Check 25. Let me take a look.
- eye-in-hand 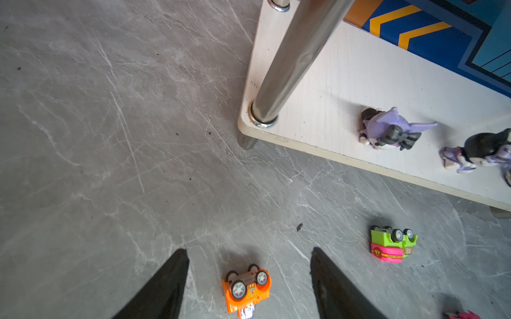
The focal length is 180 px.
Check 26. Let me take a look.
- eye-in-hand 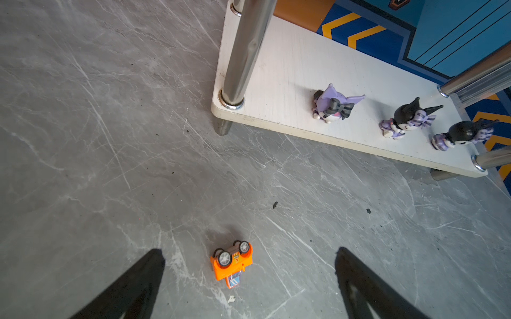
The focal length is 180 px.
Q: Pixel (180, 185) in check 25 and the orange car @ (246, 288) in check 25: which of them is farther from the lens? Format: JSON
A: {"value": "pixel (180, 185) in check 25"}
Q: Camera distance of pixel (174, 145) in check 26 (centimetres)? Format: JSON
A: {"value_cm": 23.2}
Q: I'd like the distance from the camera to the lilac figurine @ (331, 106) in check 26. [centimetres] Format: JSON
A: {"value_cm": 19.9}
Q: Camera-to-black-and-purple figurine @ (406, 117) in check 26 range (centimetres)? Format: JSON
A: {"value_cm": 23.7}
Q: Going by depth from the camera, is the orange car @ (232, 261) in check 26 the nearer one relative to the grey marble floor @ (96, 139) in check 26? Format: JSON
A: {"value": true}
